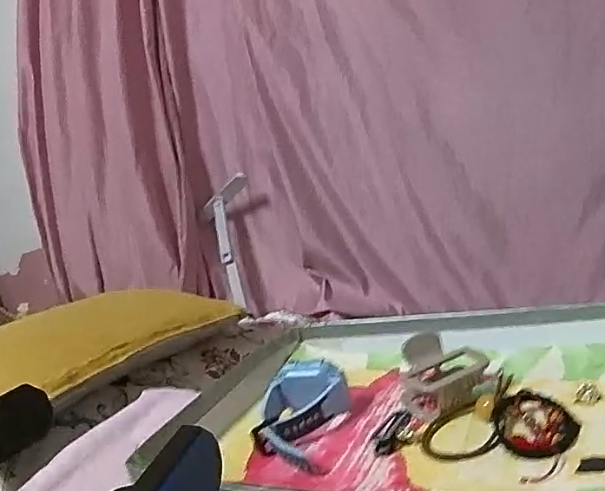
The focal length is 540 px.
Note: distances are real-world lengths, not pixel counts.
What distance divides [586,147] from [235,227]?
3.207ft

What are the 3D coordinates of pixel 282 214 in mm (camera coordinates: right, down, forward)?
(-57, -85, 1495)

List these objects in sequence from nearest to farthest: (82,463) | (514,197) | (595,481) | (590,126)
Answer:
1. (595,481)
2. (82,463)
3. (590,126)
4. (514,197)

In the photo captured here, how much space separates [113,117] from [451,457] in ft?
5.450

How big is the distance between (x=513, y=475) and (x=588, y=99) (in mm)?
1050

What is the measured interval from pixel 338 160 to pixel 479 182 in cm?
36.9

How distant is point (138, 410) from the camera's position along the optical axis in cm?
46.5

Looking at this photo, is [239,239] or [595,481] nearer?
[595,481]

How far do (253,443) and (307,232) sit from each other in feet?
3.723

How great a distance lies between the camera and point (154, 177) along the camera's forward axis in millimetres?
1663

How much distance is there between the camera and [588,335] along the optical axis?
386mm

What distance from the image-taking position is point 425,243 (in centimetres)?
132.1

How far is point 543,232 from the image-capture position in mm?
1172

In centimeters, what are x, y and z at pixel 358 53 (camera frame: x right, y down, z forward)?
(12.3, -48.4, 128.5)

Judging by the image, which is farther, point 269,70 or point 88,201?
point 88,201

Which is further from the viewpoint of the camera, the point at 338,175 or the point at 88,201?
the point at 88,201

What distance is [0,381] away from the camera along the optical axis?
0.645 metres

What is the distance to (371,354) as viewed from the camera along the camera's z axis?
1.547ft

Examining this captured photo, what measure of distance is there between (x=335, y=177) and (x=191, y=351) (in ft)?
2.095

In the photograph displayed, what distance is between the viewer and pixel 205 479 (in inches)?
3.93

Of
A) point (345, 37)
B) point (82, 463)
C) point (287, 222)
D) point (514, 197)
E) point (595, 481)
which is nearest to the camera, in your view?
point (595, 481)

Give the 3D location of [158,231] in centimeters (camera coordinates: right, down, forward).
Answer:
(-47.0, -4.9, 168.7)

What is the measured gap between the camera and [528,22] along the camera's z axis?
106.3 cm
